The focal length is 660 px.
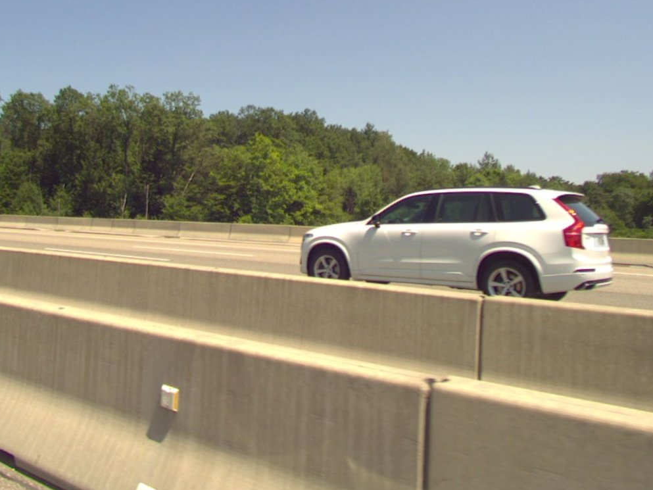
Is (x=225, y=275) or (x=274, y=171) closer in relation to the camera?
(x=225, y=275)

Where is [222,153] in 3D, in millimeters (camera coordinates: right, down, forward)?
(-12648, -10625, 77394)

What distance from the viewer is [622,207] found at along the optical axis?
8920 millimetres

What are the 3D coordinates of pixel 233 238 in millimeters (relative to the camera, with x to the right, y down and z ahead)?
(-4489, -281, 30814)

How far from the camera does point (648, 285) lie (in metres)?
8.71

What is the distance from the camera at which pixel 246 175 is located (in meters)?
76.4

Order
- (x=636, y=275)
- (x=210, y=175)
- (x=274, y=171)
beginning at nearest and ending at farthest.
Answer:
1. (x=636, y=275)
2. (x=274, y=171)
3. (x=210, y=175)

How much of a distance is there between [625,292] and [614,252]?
484mm

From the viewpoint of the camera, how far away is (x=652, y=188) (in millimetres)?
8954

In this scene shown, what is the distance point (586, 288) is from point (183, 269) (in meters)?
8.78

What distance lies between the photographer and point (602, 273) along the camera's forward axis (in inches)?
355

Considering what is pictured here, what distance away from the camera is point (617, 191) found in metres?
9.15

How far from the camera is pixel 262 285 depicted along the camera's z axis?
11.9 m

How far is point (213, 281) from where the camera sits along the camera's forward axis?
40.4 feet

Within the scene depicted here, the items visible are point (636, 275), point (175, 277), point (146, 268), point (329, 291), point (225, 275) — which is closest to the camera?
point (636, 275)

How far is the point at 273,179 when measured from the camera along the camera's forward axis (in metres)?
67.5

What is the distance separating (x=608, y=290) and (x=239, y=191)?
71037mm

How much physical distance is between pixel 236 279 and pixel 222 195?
66615 mm

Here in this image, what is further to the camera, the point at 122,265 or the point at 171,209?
the point at 171,209

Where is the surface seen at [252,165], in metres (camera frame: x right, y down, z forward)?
(-8.53, -8.77, 74.06)

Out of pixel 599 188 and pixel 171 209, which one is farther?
pixel 171 209

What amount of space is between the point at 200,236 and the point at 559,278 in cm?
2446

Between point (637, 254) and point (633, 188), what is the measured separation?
86 centimetres
